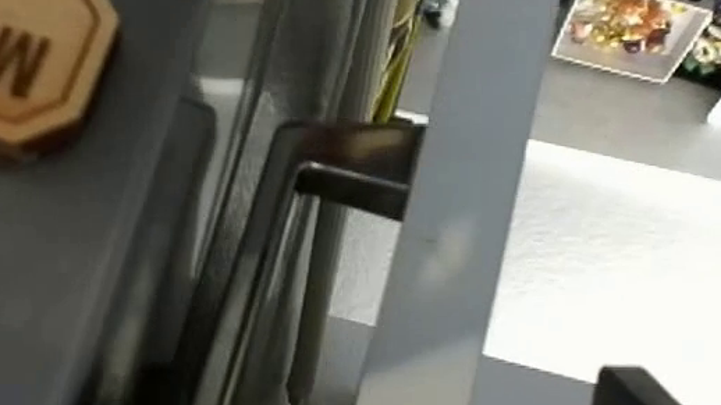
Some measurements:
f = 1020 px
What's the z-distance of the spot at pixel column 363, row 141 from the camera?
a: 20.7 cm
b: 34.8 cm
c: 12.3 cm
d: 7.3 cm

a

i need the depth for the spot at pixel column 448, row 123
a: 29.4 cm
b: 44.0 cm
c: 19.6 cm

c

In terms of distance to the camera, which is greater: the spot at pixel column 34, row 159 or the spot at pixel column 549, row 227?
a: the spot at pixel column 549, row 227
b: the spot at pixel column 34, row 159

a

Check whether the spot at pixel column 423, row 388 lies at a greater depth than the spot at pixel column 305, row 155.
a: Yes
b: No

b

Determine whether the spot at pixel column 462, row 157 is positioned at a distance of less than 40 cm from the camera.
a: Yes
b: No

a

